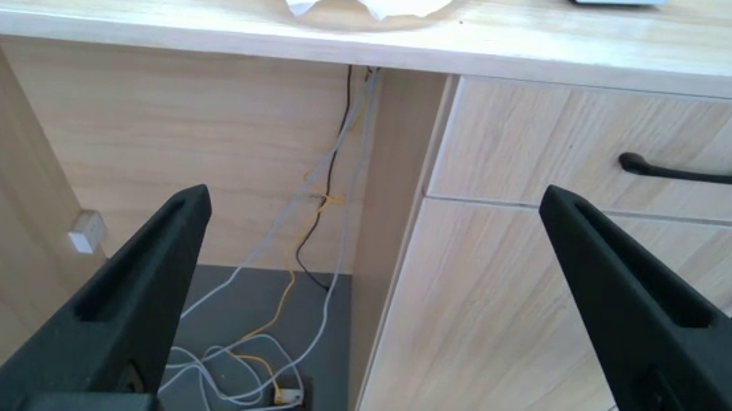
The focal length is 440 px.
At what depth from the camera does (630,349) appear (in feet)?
0.311

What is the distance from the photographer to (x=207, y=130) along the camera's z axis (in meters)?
0.981

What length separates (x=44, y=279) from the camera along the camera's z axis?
1018mm

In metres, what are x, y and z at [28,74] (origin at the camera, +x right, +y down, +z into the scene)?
(-0.694, -0.269, 0.889)

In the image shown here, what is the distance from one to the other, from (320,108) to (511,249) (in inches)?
22.37

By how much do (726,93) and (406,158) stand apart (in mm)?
279

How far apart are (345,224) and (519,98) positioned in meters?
0.854

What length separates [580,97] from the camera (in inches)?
14.12

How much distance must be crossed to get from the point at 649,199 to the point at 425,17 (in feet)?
0.902

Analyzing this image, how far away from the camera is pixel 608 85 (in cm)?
35.1

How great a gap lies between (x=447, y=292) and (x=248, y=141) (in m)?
0.631

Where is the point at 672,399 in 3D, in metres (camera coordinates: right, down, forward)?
(0.055, 0.035, 0.081)

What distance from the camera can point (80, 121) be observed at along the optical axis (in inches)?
37.97

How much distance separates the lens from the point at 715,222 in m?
0.459

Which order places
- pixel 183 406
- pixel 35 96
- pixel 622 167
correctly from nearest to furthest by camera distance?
1. pixel 622 167
2. pixel 35 96
3. pixel 183 406

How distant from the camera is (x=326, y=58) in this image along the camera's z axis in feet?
1.080

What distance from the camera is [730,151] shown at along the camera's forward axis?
0.398 m

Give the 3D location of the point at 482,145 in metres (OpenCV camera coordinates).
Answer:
(0.100, -0.052, 0.392)

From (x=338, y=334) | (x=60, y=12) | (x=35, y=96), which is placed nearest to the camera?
(x=60, y=12)

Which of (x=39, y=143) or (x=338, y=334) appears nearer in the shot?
(x=39, y=143)

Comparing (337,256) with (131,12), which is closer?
(131,12)

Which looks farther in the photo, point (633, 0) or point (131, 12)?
point (633, 0)

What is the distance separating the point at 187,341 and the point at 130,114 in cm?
59.7
